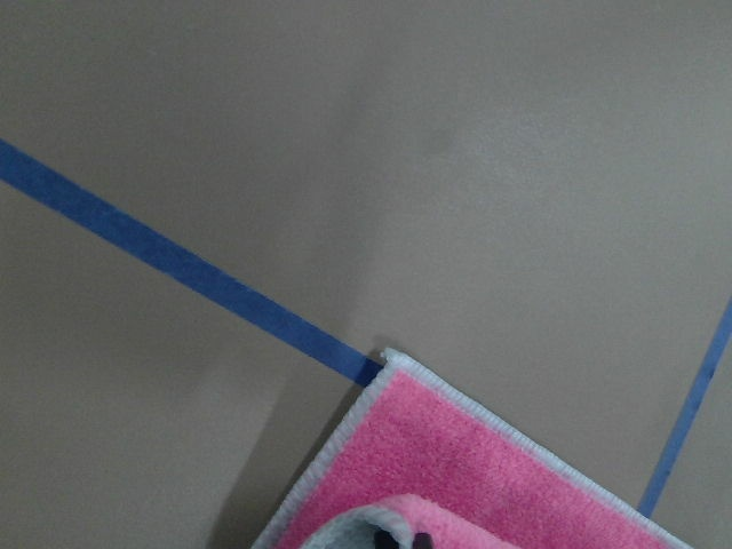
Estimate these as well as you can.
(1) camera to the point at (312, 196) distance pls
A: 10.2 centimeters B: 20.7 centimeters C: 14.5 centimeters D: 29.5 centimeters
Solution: B
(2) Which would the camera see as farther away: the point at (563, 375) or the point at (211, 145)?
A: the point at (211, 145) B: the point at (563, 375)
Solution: B
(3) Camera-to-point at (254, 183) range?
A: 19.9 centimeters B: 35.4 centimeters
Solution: A
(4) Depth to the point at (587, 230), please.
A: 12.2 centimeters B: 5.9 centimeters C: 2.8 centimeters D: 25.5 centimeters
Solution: D
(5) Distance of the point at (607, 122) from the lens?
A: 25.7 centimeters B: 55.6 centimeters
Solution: A
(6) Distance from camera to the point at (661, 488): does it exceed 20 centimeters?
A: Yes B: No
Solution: A
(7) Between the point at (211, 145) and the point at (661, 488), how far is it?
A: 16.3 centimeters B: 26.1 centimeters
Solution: B
